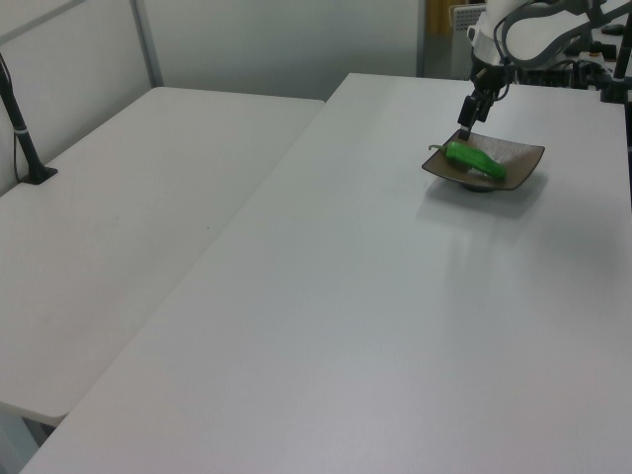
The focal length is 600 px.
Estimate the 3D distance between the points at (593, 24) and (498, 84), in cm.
26.3
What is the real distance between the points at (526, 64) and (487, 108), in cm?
27.8
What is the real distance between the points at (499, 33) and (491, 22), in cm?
2.5
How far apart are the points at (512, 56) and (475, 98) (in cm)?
17.3
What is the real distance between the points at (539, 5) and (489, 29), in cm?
12.4
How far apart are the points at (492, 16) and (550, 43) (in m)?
0.164
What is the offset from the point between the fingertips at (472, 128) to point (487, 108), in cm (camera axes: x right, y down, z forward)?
3.2, -4.5, 0.1
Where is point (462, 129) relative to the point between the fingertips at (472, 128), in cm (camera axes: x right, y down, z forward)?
-3.4, 1.1, -5.0
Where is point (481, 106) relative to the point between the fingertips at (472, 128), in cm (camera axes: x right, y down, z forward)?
-0.2, -3.2, -7.6
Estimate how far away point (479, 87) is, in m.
1.195
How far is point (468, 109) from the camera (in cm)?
120.2
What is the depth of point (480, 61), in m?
1.183
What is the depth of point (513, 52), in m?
1.015
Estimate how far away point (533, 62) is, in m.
1.012
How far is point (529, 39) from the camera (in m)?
0.986
